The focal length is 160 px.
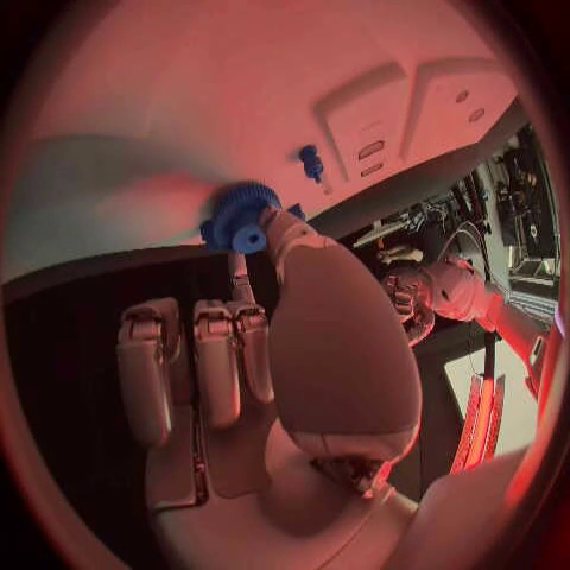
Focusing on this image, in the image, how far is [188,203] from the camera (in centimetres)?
9.9

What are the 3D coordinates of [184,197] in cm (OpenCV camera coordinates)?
(-6.6, -4.8, 9.2)

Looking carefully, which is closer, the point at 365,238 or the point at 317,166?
the point at 317,166

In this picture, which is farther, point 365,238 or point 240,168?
point 365,238

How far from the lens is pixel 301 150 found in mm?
95

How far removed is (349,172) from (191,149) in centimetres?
13.4

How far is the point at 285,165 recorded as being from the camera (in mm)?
106

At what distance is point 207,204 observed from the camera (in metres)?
0.113

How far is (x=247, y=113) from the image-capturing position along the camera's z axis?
5.7 cm

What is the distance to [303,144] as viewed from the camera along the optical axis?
0.090 meters

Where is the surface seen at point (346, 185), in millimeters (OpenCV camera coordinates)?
(80, -97, 171)

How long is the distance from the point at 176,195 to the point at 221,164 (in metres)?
0.035

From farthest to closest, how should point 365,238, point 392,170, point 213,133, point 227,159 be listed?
point 365,238, point 392,170, point 227,159, point 213,133

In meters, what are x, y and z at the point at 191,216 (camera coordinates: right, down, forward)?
(-0.075, -0.046, 0.117)

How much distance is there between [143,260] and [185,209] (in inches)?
4.33

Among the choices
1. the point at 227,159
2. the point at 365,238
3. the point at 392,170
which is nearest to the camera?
the point at 227,159

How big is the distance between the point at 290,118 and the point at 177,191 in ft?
0.252

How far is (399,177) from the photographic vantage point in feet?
0.591

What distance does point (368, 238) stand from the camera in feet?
4.695

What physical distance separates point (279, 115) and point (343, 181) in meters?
0.119

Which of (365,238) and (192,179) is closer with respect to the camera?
(192,179)

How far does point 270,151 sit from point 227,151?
0.091ft

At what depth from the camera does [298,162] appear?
0.107 meters
